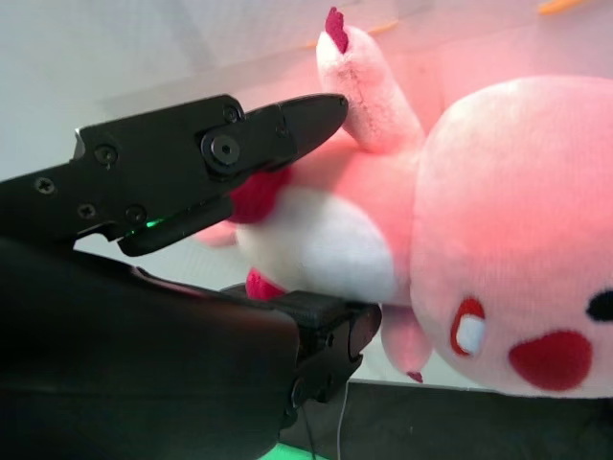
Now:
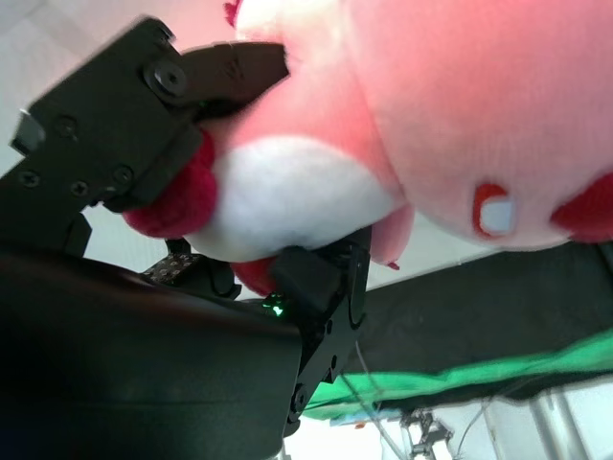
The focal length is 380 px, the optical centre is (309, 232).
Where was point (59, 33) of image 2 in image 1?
hidden
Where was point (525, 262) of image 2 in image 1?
[532, 410]
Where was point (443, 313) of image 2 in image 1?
[435, 432]
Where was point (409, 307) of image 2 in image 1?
[402, 412]
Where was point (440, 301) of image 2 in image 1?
[434, 418]
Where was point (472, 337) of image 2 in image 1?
out of view
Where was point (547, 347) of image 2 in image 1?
out of view
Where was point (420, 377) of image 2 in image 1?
out of view
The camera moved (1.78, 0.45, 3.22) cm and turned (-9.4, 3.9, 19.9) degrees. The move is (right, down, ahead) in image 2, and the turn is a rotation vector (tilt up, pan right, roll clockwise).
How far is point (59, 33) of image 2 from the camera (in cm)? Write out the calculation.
Match in image 1: hidden, so can't triangulate
Estimated depth ~ 13.5 cm
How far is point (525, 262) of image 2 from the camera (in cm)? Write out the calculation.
Match in image 1: (532, 410)
Lens distortion: small
Without the rotation = (532, 410) rotated by (9.4, -3.9, -19.9) degrees = (523, 261)
Parallax in x = 523 - 525 = -2 px, too small to triangulate
Estimated depth ~ 64.1 cm
